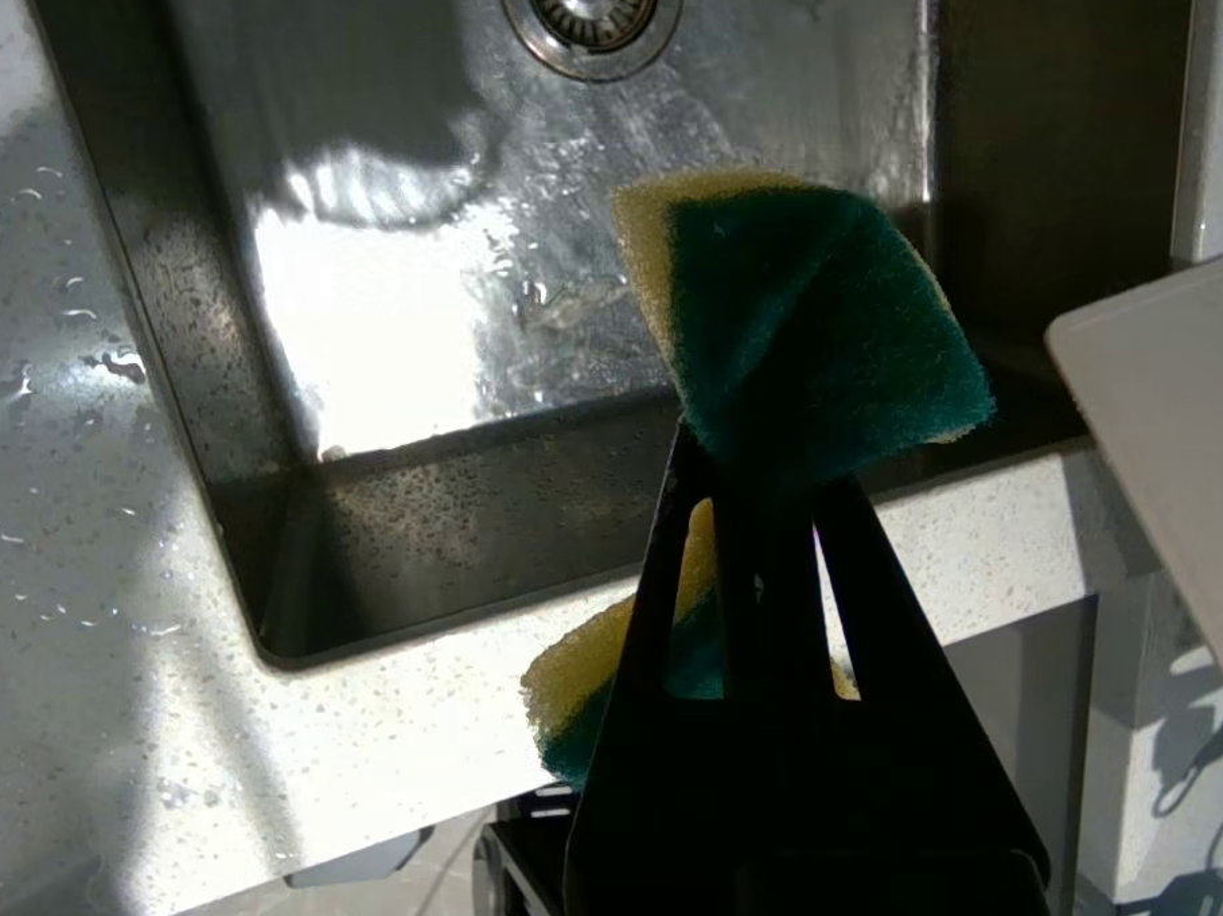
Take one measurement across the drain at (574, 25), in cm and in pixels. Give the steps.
Real size ≈ 10.1 cm
Edge pixels: (513, 25), (674, 25)
Size in the image = 674 − 513 = 161 px
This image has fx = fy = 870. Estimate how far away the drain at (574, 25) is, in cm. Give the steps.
Distance from the camera = focal length × real size ÷ size in the image = 870 × 10.1 ÷ 161 = 54.6 cm
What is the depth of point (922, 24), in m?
0.606
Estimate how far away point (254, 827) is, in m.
0.384
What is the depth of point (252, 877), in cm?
39.1
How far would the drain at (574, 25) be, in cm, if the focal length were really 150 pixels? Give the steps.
Distance from the camera = focal length × real size ÷ size in the image = 150 × 10.1 ÷ 161 = 9.4 cm
